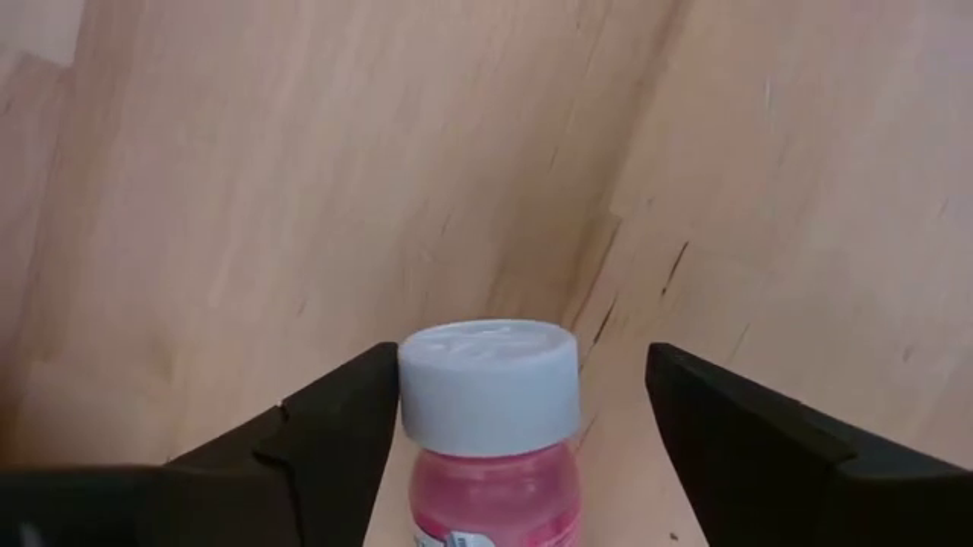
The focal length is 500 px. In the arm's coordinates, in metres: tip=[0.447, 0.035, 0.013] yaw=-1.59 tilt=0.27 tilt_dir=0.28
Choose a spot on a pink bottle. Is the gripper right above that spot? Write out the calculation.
Pink bottle: at (490, 441)
Going straight down, the gripper lands at: (530, 361)
Offset right in the picture ≈ -0.008 m
Offset up in the picture ≈ -0.008 m
Picture right, in the arm's axes = (cos(yaw), sin(yaw)) = (cos(-1.59), sin(-1.59)) = (-0.019, -1.000)
Picture up, in the arm's axes = (-sin(yaw), cos(yaw)) = (1.000, -0.019)
Move = offset right · picture right + offset up · picture up = -0.008 · (-0.019, -1.000) + (-0.008) · (1.000, -0.019) = (-0.008, 0.008) m
Goal = tip + move = (0.447, 0.035) + (-0.008, 0.008) = (0.439, 0.043) m
Length of the move = √((-0.008)² + 0.008²) = 0.011 m
Lined up (within 0.02 m)? 0.011 < 0.02, so yes
